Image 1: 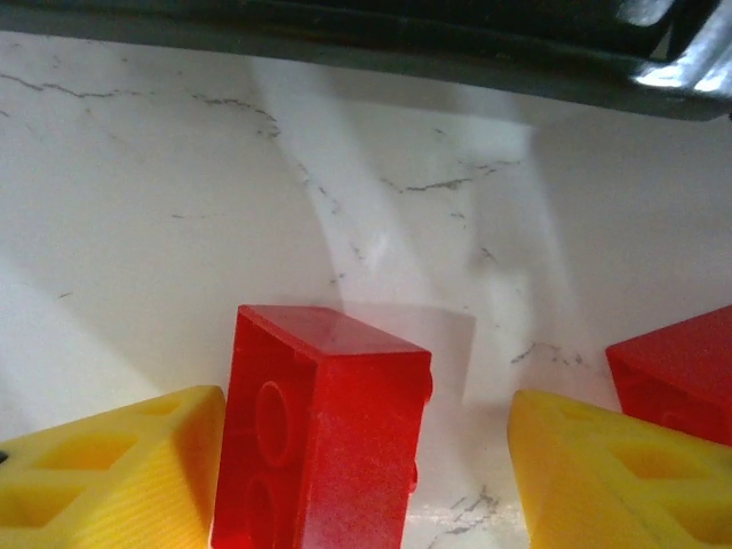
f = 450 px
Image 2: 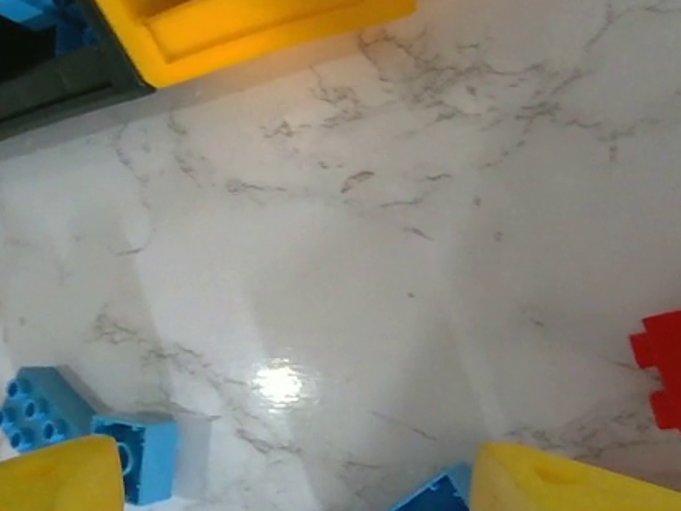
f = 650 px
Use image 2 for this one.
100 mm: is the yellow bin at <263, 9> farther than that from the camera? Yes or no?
Yes
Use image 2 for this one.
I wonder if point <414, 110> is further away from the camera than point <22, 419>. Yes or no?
No
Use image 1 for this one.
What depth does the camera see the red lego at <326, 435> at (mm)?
About 68 mm
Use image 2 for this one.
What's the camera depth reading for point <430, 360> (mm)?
About 231 mm
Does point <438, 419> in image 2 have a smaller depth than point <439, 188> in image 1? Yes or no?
No
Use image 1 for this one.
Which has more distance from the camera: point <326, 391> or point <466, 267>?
Point <466, 267>
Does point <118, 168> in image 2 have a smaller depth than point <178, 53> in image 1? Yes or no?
No
